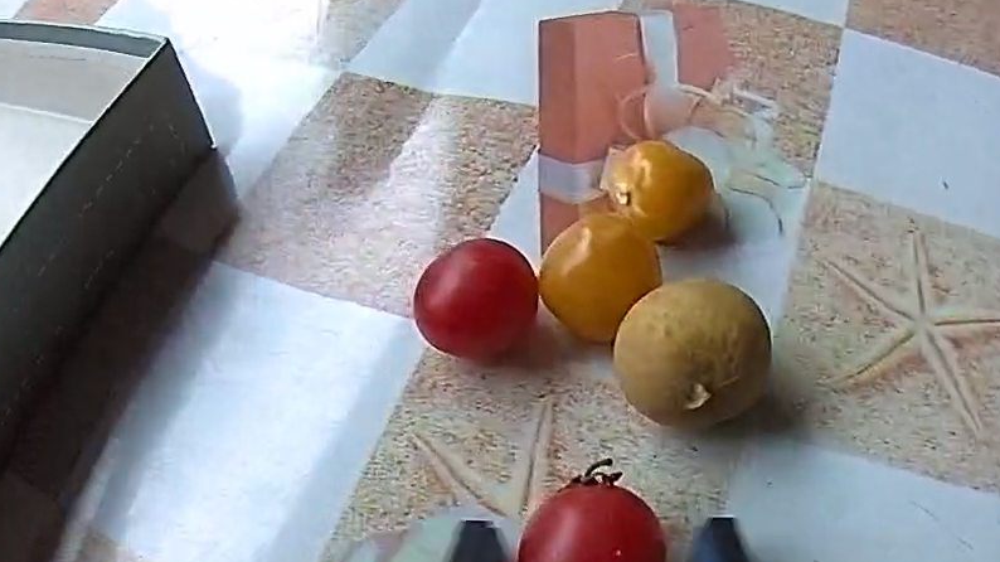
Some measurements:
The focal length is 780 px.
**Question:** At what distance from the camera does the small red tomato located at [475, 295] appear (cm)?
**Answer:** 13.6 centimetres.

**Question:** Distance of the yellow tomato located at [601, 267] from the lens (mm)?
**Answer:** 139 millimetres.

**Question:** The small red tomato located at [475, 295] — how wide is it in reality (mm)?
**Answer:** 23 millimetres.

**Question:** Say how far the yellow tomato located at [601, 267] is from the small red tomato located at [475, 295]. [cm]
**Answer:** 2.3 centimetres.

